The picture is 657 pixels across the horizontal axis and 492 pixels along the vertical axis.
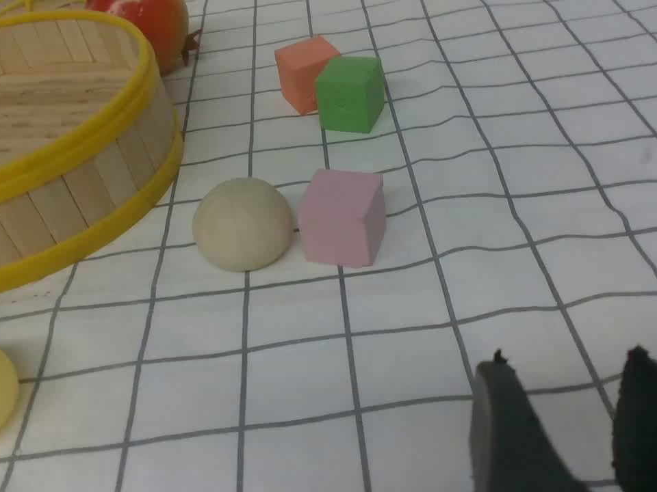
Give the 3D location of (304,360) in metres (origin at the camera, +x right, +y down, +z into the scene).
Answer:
(-0.011, 0.051, 0.275)

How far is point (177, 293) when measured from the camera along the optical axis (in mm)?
318

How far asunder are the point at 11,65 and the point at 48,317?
239 millimetres

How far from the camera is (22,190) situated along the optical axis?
314 millimetres

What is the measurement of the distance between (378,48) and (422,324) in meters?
0.282

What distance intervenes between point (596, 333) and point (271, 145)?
0.232 meters

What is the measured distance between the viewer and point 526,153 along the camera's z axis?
1.194ft

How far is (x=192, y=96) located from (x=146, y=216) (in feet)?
0.460

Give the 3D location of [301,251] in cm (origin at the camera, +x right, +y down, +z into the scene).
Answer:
(-1.4, 0.3, 32.8)

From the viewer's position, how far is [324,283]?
12.15 inches

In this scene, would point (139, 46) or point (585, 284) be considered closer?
point (585, 284)

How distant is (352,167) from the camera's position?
1.239ft

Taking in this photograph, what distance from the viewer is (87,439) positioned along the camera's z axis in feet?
0.869

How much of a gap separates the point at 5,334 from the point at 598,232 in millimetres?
304

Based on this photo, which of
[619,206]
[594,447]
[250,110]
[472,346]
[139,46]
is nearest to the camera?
[594,447]

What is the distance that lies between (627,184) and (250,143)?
0.747 ft

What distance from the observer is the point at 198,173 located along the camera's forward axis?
0.397 metres

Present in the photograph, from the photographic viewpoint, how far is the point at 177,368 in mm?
283

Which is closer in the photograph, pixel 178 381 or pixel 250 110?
pixel 178 381

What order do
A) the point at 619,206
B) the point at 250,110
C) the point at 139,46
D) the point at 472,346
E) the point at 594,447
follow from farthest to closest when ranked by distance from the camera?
the point at 250,110, the point at 139,46, the point at 619,206, the point at 472,346, the point at 594,447

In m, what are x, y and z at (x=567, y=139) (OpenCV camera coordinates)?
(0.140, -0.063, 0.369)

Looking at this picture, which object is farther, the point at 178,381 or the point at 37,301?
the point at 37,301

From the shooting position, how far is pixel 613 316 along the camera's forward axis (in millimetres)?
272
